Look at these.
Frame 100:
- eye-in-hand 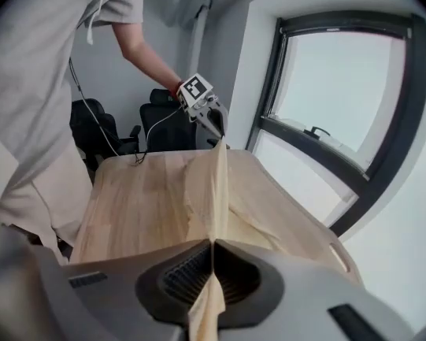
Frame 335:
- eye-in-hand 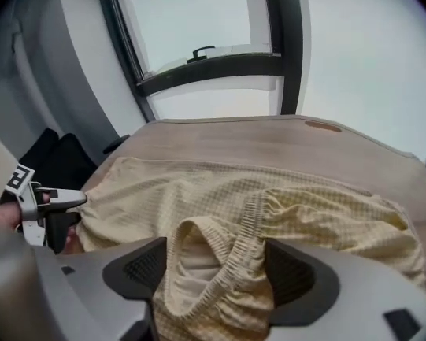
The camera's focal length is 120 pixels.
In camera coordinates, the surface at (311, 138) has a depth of 22.9 centimeters.
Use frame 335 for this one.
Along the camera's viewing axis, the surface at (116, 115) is 58.8 centimeters out.
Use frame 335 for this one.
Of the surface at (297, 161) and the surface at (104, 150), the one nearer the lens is the surface at (297, 161).
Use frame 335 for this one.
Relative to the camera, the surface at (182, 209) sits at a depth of 15.7 centimeters.
